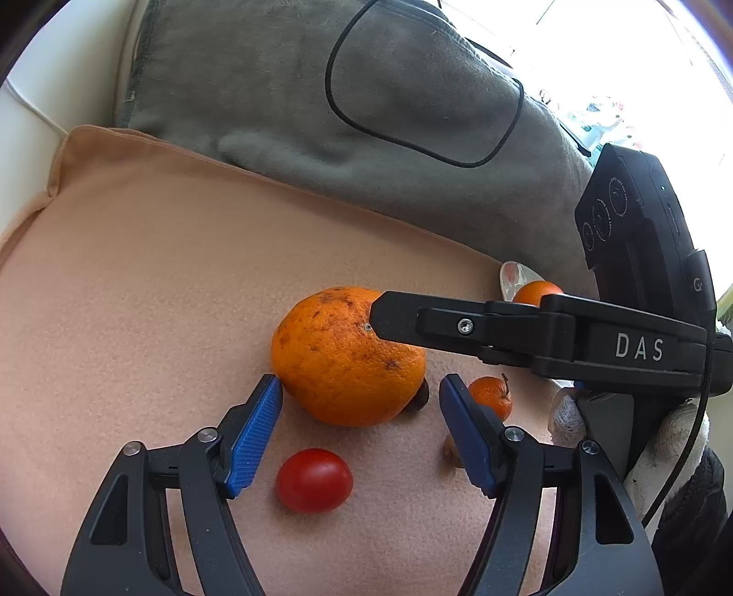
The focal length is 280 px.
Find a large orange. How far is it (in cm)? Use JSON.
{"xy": [349, 377], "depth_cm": 10.7}
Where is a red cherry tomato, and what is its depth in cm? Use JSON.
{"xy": [314, 481], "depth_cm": 9.4}
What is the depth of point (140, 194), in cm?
15.3
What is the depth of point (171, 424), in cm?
9.7
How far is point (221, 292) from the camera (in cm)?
14.9
